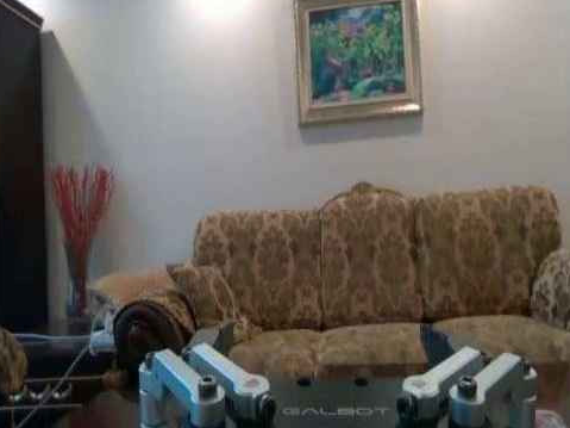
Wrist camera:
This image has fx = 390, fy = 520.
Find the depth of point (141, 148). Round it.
264cm
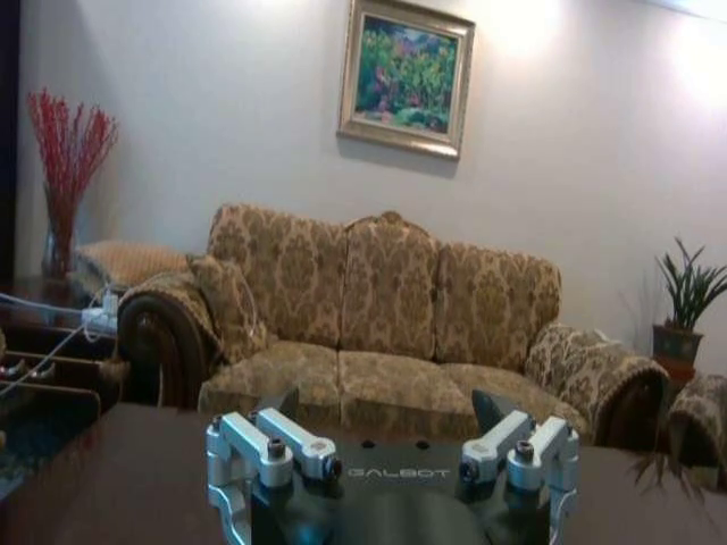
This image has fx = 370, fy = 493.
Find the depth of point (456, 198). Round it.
235cm
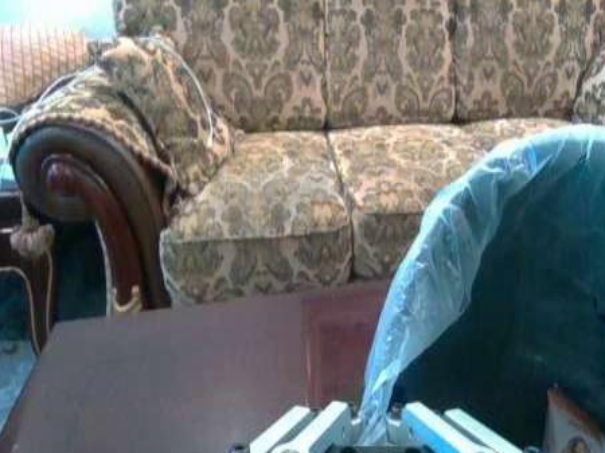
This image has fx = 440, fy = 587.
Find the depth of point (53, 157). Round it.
112cm
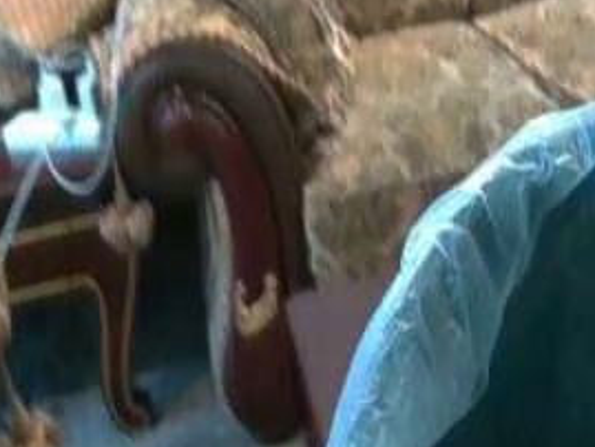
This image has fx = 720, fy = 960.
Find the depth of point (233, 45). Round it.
123cm
